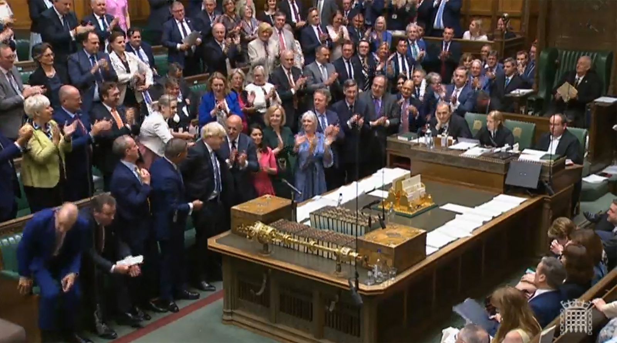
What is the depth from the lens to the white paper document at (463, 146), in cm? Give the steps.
Edge pixels: (448, 146), (474, 146)
Real span parallel to the image plane ≈ 21.5 cm
Apparent span = 474 - 448 = 26 px
Focal length ≈ 840 px
Distance from the camera = focal length × real span / apparent span = 840 × 21.5 / 26 = 694.6 cm
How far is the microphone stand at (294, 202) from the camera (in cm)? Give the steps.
Edge pixels: (284, 178), (296, 221)
Real span parallel to the image plane ≈ 29.8 cm
Apparent span = √((296 - 284)² + (221 - 178)²) = 45 px
Distance from the camera = focal length × real span / apparent span = 840 × 29.8 / 45 = 556.3 cm
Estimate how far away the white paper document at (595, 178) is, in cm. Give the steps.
Edge pixels: (581, 178), (608, 178)
Real span parallel to the image plane ≈ 25.7 cm
Apparent span = 608 - 581 = 27 px
Distance from the camera = focal length × real span / apparent span = 840 × 25.7 / 27 = 799.6 cm
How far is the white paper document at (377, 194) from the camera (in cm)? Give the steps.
Edge pixels: (367, 193), (387, 197)
Real span parallel to the image plane ≈ 15.0 cm
Apparent span = √((387 - 367)² + (197 - 193)²) = 20 px
Distance from the camera = focal length × real span / apparent span = 840 × 15.0 / 20 = 630.0 cm
